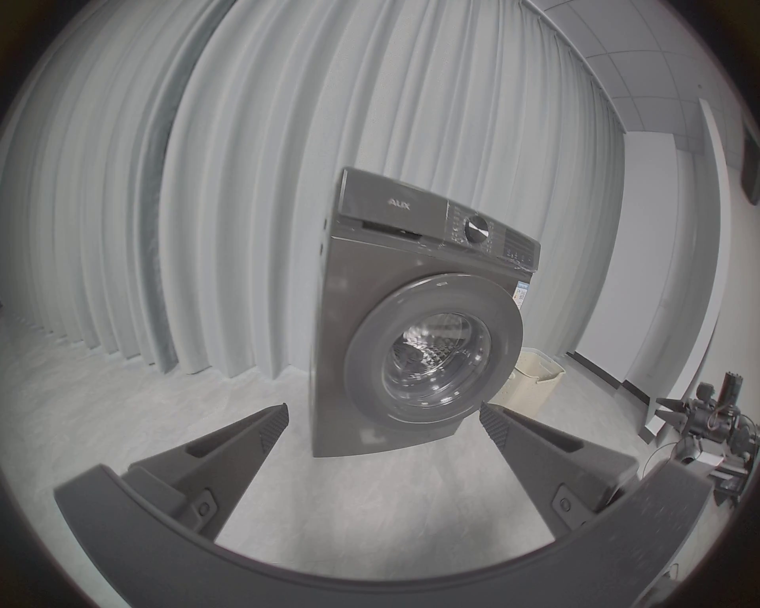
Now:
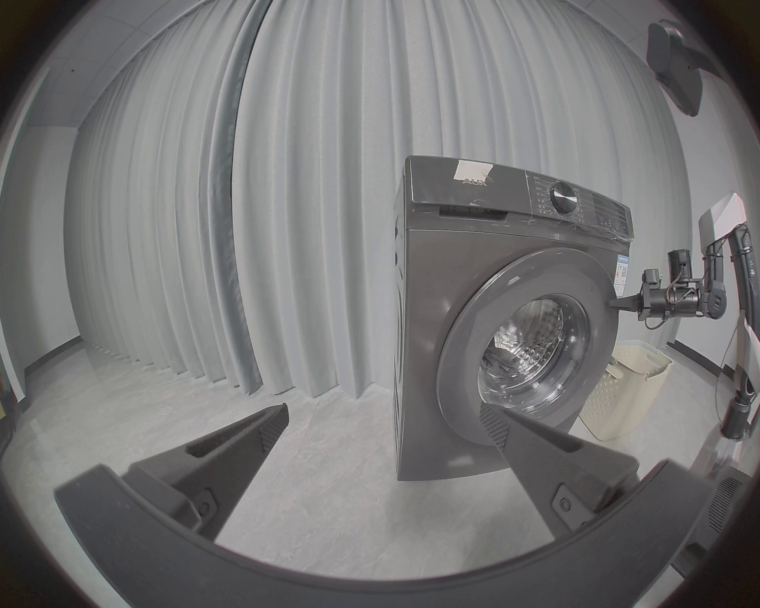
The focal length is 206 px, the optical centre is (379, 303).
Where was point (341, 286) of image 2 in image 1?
[264, 269]
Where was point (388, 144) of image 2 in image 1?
[337, 135]
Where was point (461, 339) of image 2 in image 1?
[367, 336]
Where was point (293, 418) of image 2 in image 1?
[210, 399]
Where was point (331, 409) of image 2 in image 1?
[248, 390]
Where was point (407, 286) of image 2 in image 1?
[324, 287]
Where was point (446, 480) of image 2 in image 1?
[357, 456]
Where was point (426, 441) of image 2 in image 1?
[336, 421]
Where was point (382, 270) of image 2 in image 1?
[307, 257]
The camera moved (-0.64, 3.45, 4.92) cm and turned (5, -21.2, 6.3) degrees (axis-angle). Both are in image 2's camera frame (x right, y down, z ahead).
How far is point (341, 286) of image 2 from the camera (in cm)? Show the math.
Match in image 1: (264, 269)
Lens distortion: too large to triangulate
Depth by eye ≈ 77.2 cm
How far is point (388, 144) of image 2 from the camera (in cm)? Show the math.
Match in image 1: (337, 135)
Lens distortion: too large to triangulate
Depth by eye ≈ 63.7 cm
